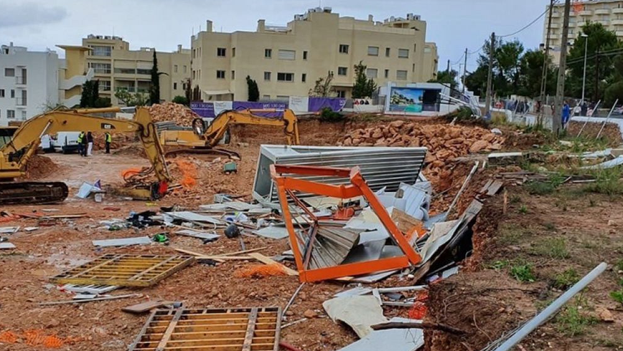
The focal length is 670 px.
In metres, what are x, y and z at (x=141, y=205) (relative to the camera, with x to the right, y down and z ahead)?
(-4.65, 0.81, 18.00)

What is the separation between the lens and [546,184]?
43.4ft

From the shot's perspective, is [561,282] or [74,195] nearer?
[561,282]

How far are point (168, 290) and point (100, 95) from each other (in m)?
62.3

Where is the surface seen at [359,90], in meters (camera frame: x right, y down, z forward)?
(3.94, -7.07, 57.11)

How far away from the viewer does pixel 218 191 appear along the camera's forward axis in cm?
1991

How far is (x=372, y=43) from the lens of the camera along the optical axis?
60483 millimetres

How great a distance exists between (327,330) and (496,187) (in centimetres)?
619

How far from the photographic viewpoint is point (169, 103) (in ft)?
141

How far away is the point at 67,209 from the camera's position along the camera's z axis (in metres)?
17.1

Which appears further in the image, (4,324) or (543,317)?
(4,324)

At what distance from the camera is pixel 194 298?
9190 millimetres

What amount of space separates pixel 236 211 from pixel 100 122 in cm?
486

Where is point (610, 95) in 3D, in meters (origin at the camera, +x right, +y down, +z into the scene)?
(20.00, -5.34, 47.29)

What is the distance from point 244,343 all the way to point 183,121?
32.9m

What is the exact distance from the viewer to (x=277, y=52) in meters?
57.1

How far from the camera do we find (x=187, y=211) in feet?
54.4

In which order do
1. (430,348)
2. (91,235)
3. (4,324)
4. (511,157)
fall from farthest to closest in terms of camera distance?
(511,157) > (91,235) > (4,324) > (430,348)

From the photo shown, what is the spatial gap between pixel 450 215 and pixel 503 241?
4.88 m

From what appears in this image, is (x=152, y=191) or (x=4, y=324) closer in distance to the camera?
(x=4, y=324)

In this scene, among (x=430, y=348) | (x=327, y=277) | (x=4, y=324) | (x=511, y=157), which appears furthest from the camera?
(x=511, y=157)

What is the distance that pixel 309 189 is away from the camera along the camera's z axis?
991 centimetres

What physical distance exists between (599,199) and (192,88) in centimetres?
5275
